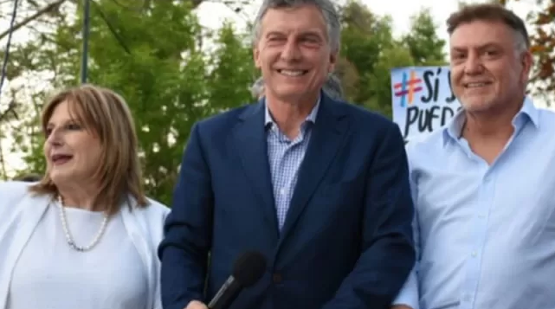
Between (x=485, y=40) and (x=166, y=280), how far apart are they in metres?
1.22

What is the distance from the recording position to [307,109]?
17.1 feet

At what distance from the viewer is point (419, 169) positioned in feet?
17.8

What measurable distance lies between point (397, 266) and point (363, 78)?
179ft

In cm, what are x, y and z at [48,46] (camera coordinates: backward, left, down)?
(-1658, 212, -100)

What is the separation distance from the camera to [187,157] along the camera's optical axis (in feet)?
16.9

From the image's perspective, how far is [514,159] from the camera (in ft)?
17.3

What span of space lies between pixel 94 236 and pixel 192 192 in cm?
51

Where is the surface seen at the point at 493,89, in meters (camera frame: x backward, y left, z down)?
(-5.33, -0.64, -0.19)

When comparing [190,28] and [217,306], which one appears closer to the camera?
[217,306]

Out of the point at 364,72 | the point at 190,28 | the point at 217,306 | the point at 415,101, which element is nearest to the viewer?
the point at 217,306

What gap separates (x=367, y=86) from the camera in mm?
57908

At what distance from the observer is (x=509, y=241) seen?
512cm

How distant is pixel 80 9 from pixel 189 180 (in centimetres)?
1831

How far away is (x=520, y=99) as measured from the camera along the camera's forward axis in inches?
213

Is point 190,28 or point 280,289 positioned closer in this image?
point 280,289

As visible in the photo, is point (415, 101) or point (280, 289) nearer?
point (280, 289)

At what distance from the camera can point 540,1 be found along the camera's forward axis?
20.1m

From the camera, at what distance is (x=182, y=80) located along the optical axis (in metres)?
30.7

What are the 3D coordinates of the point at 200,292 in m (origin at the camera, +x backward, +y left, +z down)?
(-4.92, 0.21, 0.38)

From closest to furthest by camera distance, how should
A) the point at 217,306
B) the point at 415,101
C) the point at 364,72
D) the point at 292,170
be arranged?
the point at 217,306
the point at 292,170
the point at 415,101
the point at 364,72

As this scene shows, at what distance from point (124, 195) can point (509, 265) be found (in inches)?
49.6

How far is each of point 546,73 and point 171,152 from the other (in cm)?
1222
